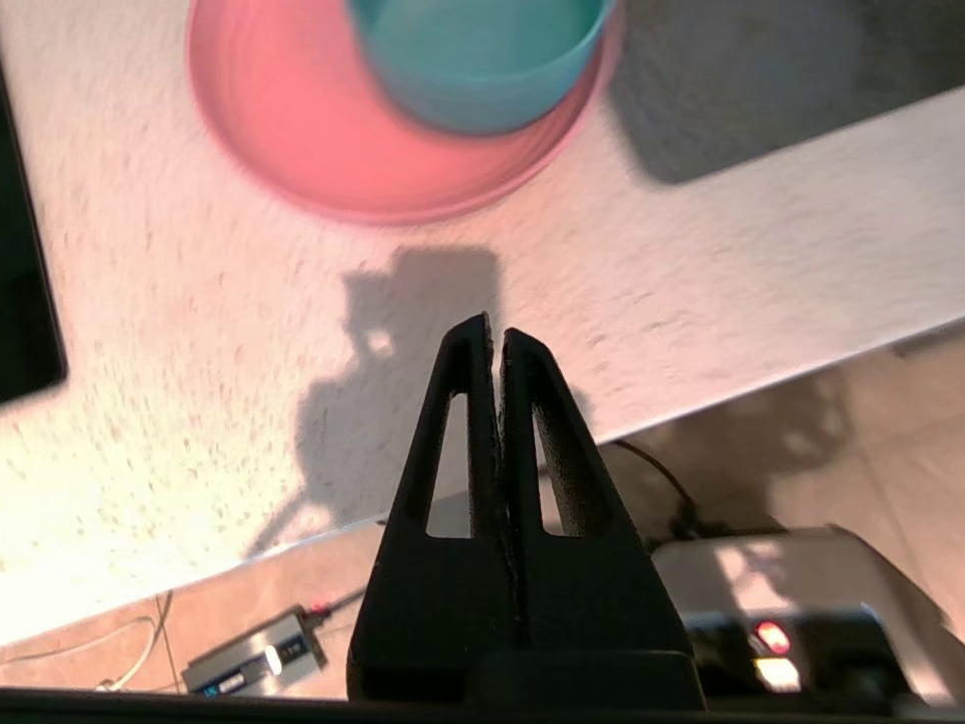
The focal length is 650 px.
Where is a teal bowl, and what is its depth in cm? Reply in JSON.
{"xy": [475, 61], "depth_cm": 31.2}
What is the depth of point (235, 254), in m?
0.309
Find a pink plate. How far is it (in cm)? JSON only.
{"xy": [297, 112], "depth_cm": 31.2}
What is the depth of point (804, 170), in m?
0.288
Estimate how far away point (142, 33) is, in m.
0.334
